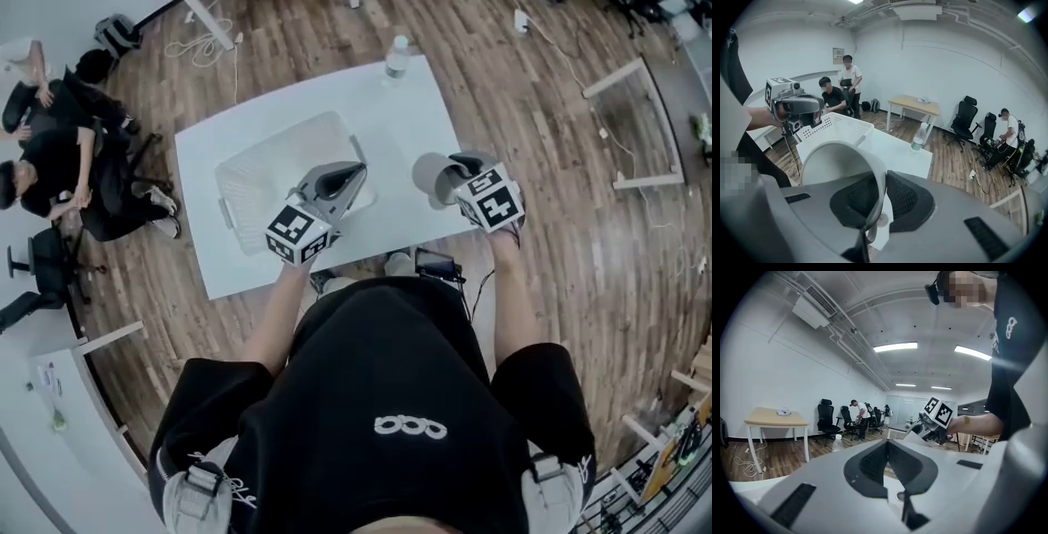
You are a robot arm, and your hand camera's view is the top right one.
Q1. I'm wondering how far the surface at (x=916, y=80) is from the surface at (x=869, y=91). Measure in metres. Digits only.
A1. 1.65

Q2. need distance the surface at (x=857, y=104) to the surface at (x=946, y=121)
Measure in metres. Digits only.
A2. 2.55

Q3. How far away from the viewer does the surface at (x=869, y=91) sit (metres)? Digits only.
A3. 2.80

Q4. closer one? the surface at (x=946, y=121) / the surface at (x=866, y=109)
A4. surface at (x=946, y=121)

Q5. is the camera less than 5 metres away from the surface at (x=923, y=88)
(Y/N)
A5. Y

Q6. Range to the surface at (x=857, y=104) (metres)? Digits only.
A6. 2.10

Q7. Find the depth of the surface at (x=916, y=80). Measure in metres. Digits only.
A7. 1.90

